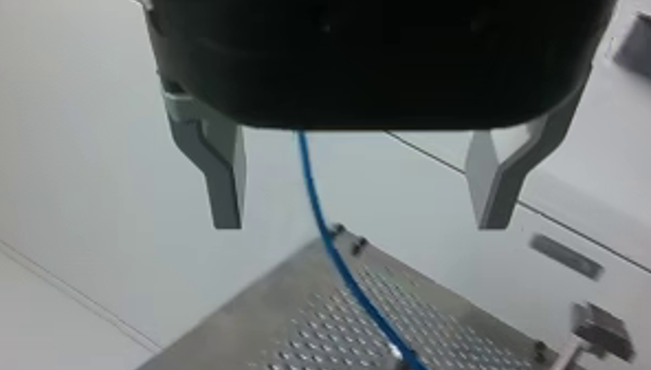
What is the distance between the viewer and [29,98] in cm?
144.8

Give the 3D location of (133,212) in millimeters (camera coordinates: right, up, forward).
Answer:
(-410, -59, 1416)

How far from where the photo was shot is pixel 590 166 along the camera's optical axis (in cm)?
132.5

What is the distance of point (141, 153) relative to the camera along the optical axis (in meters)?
1.377

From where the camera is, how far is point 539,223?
1.128 m

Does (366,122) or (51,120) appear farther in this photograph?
(51,120)

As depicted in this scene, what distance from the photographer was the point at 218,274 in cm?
137.3

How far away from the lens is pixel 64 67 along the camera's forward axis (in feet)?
4.590

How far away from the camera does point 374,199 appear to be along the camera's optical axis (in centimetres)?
121.9

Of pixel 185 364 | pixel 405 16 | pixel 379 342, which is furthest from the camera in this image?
pixel 379 342

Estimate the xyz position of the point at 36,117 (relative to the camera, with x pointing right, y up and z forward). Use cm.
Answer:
(-63.3, 14.7, 145.3)

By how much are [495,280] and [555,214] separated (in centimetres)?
15.3

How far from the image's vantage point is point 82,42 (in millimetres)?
1371

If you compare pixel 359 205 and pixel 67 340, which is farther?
pixel 67 340

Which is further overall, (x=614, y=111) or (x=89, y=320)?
(x=89, y=320)

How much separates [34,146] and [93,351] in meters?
0.468

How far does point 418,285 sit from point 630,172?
776mm

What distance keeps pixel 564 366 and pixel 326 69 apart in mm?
537

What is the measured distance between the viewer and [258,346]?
0.490 metres

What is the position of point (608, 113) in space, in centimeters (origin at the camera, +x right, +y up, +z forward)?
(54.1, 13.7, 129.6)

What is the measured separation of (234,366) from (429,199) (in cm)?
77.3

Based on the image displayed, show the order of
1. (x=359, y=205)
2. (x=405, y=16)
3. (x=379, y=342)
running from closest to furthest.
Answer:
(x=405, y=16)
(x=379, y=342)
(x=359, y=205)

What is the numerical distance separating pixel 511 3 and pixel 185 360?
0.406 m
